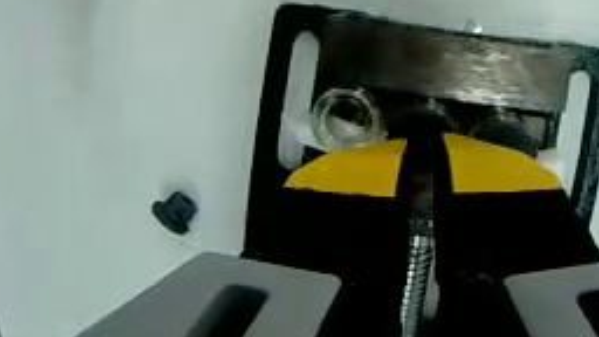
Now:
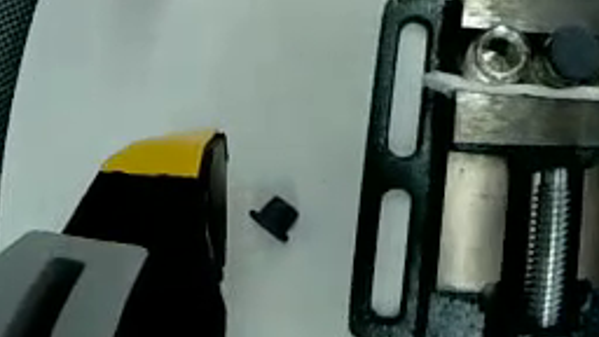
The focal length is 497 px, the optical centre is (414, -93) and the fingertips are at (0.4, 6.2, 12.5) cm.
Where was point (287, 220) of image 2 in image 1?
[187, 214]
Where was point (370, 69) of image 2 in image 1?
[260, 77]
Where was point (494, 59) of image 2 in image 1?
[338, 124]
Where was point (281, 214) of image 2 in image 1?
[182, 208]
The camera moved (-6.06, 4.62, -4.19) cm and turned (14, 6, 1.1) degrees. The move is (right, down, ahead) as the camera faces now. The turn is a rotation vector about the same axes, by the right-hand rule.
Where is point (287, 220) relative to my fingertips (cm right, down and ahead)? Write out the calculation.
Match in image 1: (187, 214)
Lens distortion: too large to triangulate
Estimated depth ≈ 16.0 cm
Right of the camera ≈ -4.9 cm
Down from the camera ≈ 12.1 cm
Offset = (right, down, depth) - fingertips = (-4.9, 12.1, 16.0) - (0.4, 6.2, 12.5) = (-5.3, 5.9, 3.5) cm
Would closing now pinch that exact spot? no
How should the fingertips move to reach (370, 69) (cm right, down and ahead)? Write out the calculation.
Match in image 1: (260, 77)
Lens distortion: large, but it has little effect on this depth
With the camera's turn undone = (260, 77) rotated by (-14, -6, -1.1) degrees = (181, 244)
Disparity in x = 181 - 370 = -189 px
Pixels from centre = 181 - 414 = -233 px
Depth = (focal length * move right - pixels from centre * move ahead) / disparity = (497 * (-6.06) - (-233) * (-4.19)) / (-189) = (-3011.82 - 976.27) / (-189) = -3988.09 / (-189) = 21.1 cm
Right of the camera ≈ -1.9 cm
Down from the camera ≈ 7.1 cm
Offset = (right, down, depth) - fingertips = (-1.9, 7.1, 21.1) - (0.4, 6.2, 12.5) = (-2.3, 0.9, 8.6) cm
Would closing now pinch that exact spot? no
